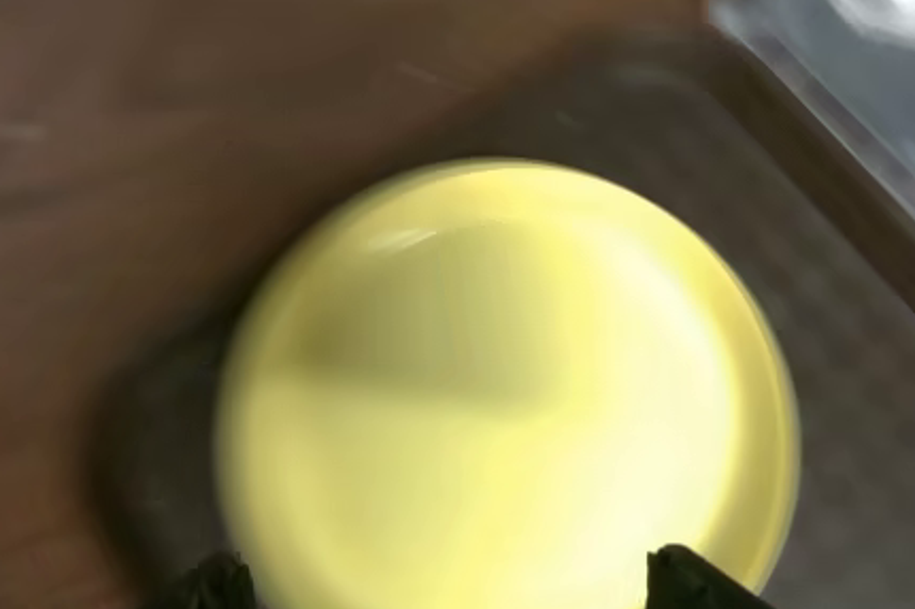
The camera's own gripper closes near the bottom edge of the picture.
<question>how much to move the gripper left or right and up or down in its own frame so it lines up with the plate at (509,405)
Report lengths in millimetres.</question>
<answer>25 millimetres to the right; 60 millimetres down.</answer>
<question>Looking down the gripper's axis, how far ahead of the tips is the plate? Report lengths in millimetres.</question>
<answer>146 millimetres.</answer>
